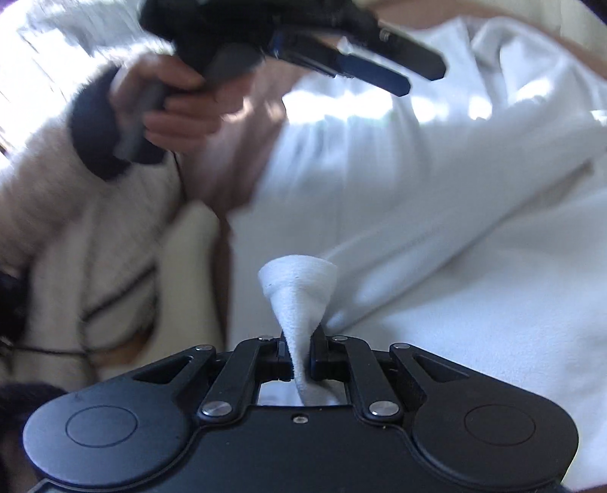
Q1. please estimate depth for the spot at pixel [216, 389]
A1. 2.4 inches.

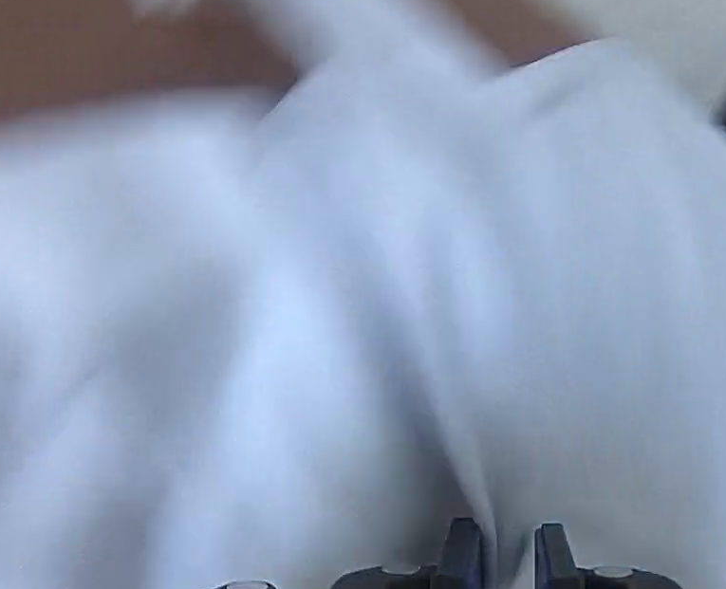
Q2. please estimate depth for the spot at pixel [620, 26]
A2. 25.6 inches.

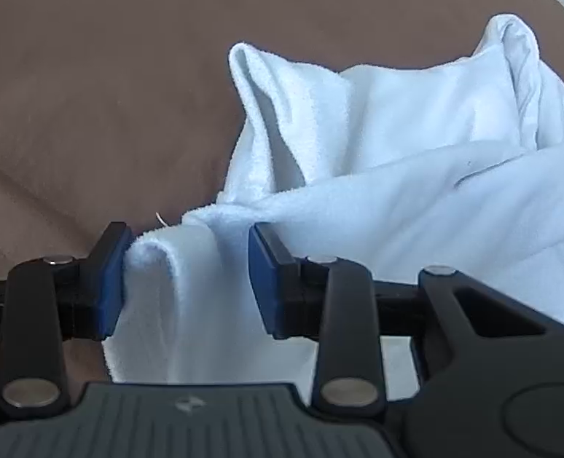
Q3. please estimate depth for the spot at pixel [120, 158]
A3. 7.3 inches.

